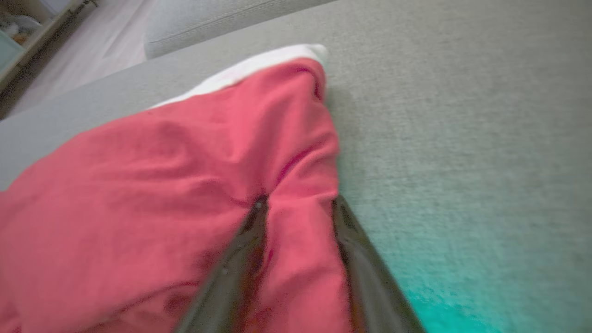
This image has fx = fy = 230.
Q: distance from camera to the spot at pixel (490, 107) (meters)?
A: Depth: 0.105 m.
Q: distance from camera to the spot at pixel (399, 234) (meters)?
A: Depth: 0.084 m.
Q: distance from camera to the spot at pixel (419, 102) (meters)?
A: Depth: 0.117 m.
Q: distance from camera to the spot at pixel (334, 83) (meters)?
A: Depth: 0.143 m.
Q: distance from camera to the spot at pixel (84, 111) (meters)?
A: Depth: 0.248 m.
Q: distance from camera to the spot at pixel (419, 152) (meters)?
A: Depth: 0.102 m.
